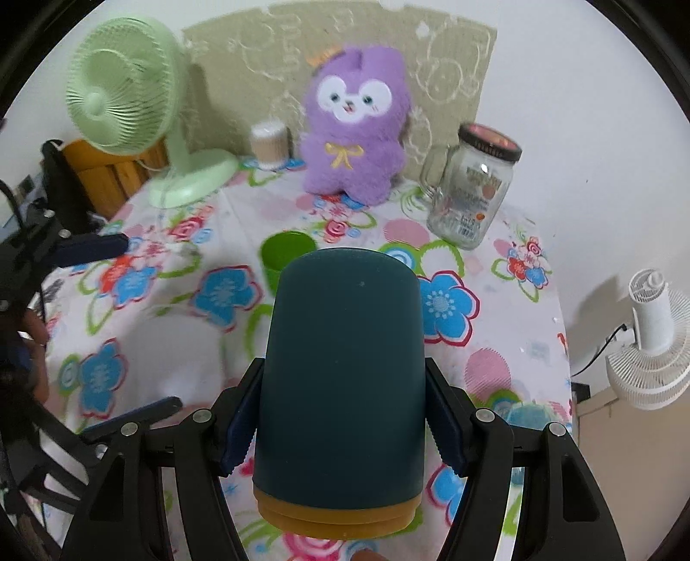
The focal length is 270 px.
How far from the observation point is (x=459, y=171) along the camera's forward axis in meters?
0.24

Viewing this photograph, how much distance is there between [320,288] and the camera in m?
0.09

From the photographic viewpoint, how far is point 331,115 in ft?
0.86

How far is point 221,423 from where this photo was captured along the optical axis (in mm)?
71

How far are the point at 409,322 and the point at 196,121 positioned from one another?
1.783 feet

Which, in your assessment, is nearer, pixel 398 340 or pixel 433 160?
pixel 398 340

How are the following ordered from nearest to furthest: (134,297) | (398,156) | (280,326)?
(280,326) < (134,297) < (398,156)

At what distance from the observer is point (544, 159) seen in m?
0.28

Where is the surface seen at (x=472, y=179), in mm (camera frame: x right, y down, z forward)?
(131, -118, 230)

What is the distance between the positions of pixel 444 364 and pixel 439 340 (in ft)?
0.08

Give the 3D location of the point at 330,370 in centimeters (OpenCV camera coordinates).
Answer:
(-0.4, 2.3, 8.0)

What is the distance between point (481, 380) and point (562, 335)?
0.14 m

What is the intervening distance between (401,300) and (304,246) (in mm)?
162

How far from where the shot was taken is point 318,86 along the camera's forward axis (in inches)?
10.11

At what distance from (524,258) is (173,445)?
1.323 ft

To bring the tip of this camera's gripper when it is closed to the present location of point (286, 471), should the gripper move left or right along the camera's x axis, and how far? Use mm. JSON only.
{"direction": "left", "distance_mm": 19}

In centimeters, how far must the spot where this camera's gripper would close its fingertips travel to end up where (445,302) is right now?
16.5

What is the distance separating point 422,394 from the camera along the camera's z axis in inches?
3.49

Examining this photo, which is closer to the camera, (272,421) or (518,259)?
(272,421)

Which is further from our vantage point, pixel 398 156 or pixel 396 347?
pixel 398 156

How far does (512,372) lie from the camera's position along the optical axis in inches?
8.35

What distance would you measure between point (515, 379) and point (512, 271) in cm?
14.6

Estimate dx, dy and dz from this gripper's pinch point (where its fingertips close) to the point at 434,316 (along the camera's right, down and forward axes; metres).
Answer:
(0.086, -0.016, 0.116)

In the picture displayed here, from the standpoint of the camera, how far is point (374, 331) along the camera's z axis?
0.281 feet

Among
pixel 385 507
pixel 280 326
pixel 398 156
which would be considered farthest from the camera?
pixel 398 156

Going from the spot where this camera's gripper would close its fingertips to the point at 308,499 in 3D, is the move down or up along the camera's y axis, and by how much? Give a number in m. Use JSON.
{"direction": "down", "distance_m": 0.025}

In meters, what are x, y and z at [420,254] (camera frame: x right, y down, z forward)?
(0.088, -0.046, 0.293)
